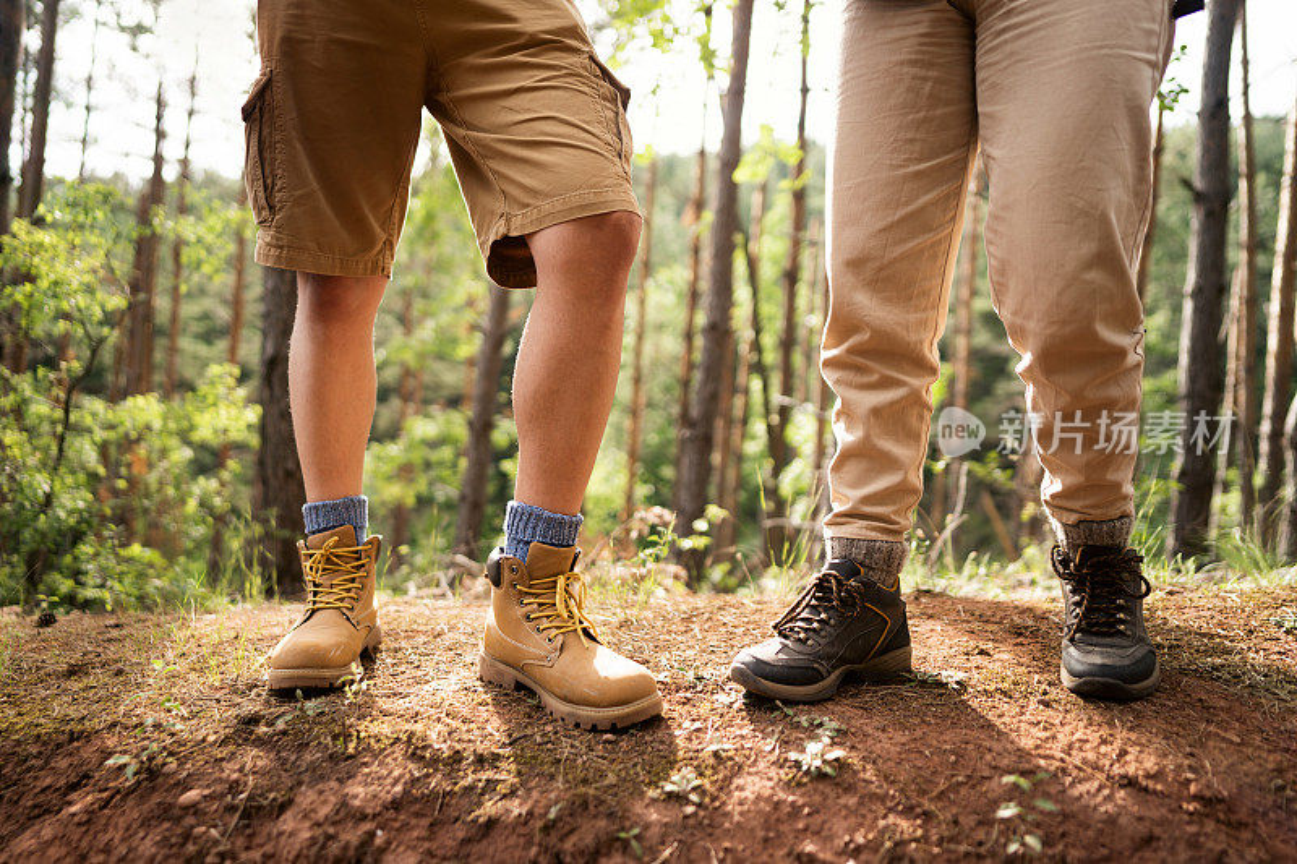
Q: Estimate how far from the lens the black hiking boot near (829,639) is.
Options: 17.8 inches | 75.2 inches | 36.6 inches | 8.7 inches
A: 36.6 inches
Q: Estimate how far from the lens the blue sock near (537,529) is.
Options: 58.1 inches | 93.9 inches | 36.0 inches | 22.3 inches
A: 36.0 inches
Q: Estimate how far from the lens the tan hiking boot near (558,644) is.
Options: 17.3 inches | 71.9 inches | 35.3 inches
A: 35.3 inches
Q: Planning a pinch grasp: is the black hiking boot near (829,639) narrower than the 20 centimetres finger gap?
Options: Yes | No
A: Yes
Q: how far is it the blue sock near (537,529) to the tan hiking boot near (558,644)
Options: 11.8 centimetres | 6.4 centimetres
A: 11.8 centimetres
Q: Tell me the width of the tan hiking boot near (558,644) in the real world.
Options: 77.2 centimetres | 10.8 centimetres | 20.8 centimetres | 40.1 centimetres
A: 10.8 centimetres
